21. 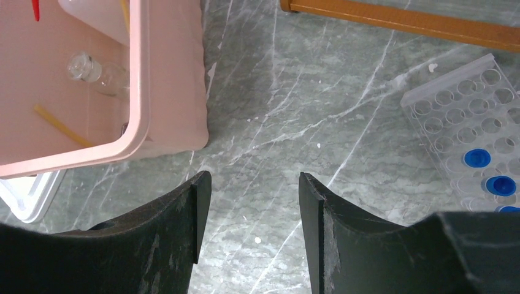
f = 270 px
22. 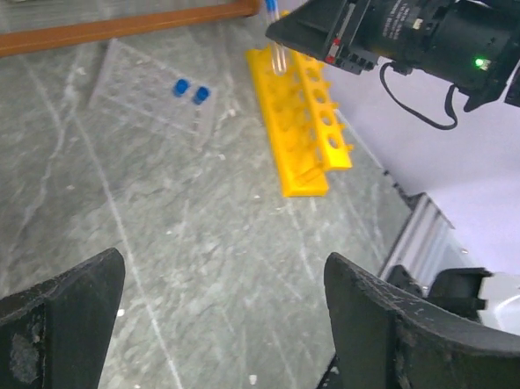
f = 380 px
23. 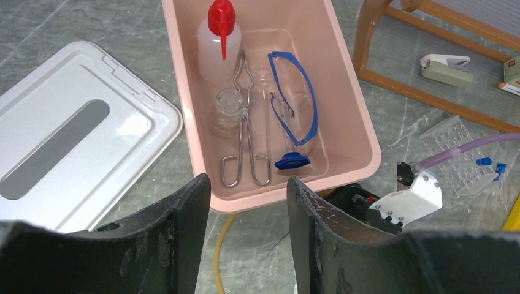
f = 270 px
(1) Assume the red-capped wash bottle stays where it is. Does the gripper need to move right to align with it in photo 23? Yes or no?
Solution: no
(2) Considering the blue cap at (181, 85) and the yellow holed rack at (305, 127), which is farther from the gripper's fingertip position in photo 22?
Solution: yellow holed rack
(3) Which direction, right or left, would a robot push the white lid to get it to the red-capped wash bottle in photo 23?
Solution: right
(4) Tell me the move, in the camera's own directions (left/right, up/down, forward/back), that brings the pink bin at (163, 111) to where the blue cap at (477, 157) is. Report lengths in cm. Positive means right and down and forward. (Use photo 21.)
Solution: [+24, +4, -7]
